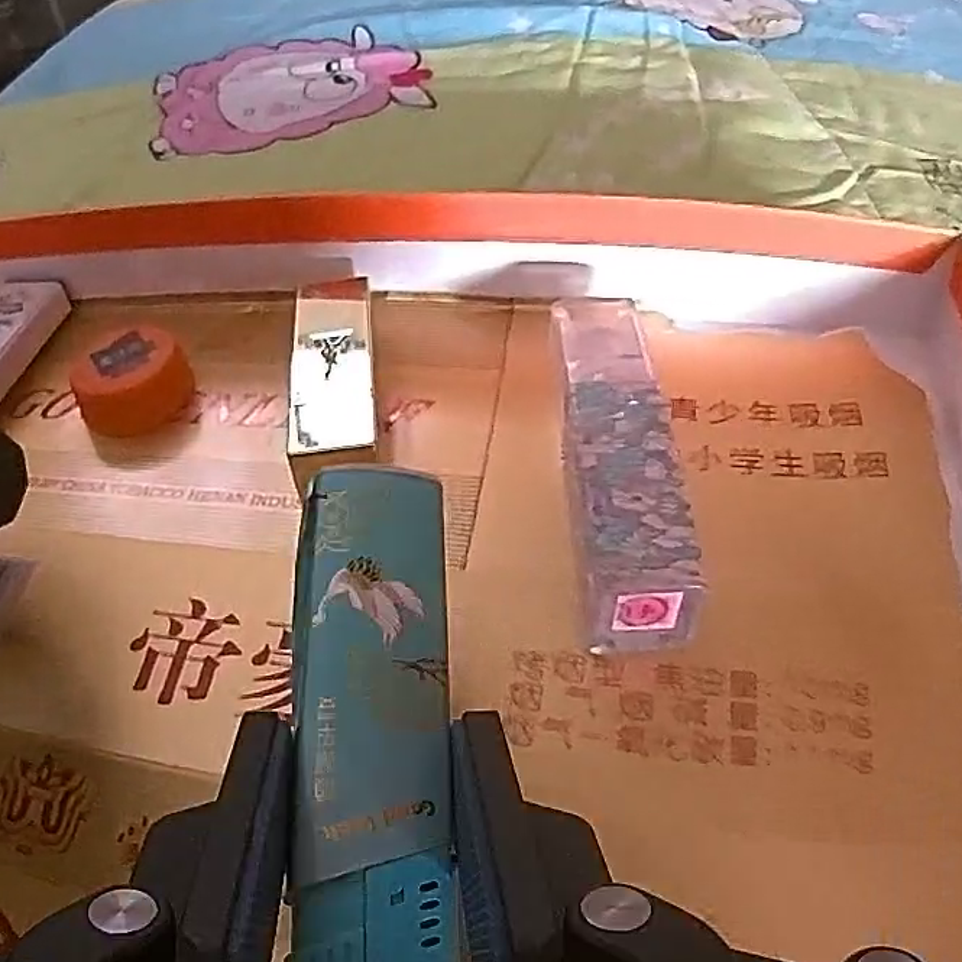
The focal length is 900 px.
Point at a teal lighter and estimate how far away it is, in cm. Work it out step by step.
Position in the image: (369, 719)
Edges: (294, 726), (450, 726)
Size in pixels = 450 - 294 = 156 px
Physical size ≈ 2.1 cm
Depth = focal length × physical size / size in pixels = 900 × 2.1 / 156 = 12.1 cm
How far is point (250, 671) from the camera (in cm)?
16.4
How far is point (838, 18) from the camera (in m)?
0.329
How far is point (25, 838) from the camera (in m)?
0.151
